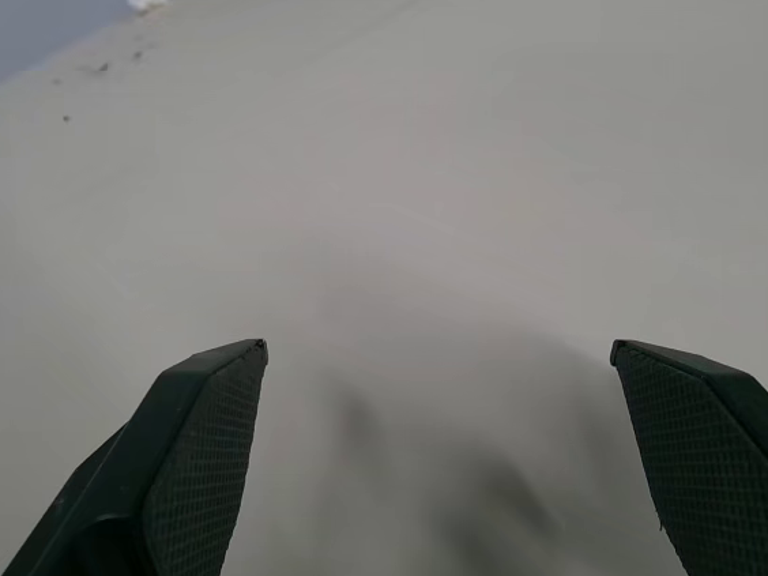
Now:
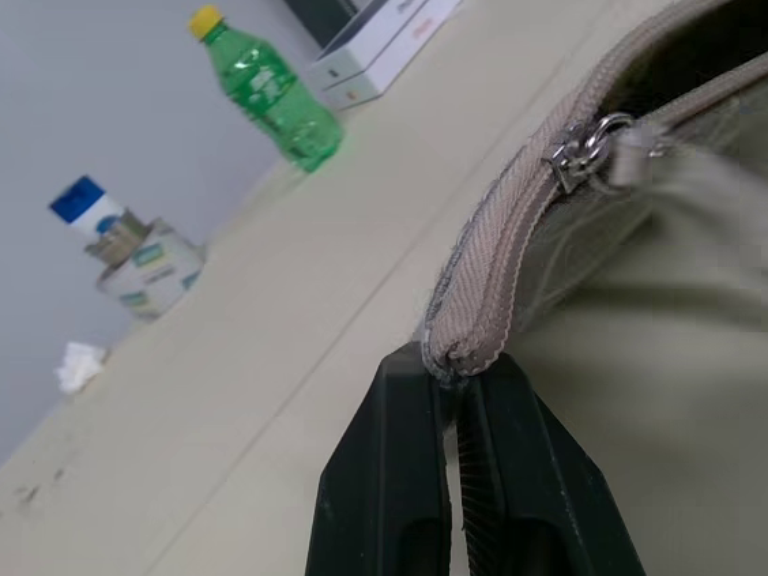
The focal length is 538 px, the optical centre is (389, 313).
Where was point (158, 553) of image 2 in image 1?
[299, 38]
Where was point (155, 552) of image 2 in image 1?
[296, 37]
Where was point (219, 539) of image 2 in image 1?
[369, 22]
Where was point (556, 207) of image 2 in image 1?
out of view
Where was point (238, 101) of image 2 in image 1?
out of view
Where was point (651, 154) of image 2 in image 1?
out of view
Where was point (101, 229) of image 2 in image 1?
out of view
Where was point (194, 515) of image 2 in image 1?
[334, 20]
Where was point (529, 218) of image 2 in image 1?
out of view
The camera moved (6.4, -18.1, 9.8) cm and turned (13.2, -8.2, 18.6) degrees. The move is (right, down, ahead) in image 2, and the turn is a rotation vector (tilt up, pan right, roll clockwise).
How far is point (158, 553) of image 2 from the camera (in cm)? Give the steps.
Same point in image 1: (299, 38)
Lens distortion: small
With the camera's turn undone = (299, 38) rotated by (-13.2, 8.2, -18.6) degrees = (324, 208)
Parallax in y = 208 − 553 = -345 px
Pixels from centre = 208 − 313 = -105 px
Depth = (focal length × move down − pixels from centre × move ahead) ÷ parallax = (538 × (-18.1) − (-105) × 9.8) ÷ (-345) = (-9737.8 − (-1029)) ÷ (-345) = -8708.8 ÷ (-345) = 25.2 cm
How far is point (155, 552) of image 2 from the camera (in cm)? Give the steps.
Same point in image 1: (296, 37)
Lens distortion: small
With the camera's turn undone = (296, 37) rotated by (-13.2, 8.2, -18.6) degrees = (321, 209)
Parallax in y = 209 − 552 = -343 px
Pixels from centre = 209 − 313 = -104 px
Depth = (focal length × move down − pixels from centre × move ahead) ÷ parallax = (538 × (-18.1) − (-104) × 9.8) ÷ (-343) = (-9737.8 − (-1019.2)) ÷ (-343) = -8718.6 ÷ (-343) = 25.4 cm
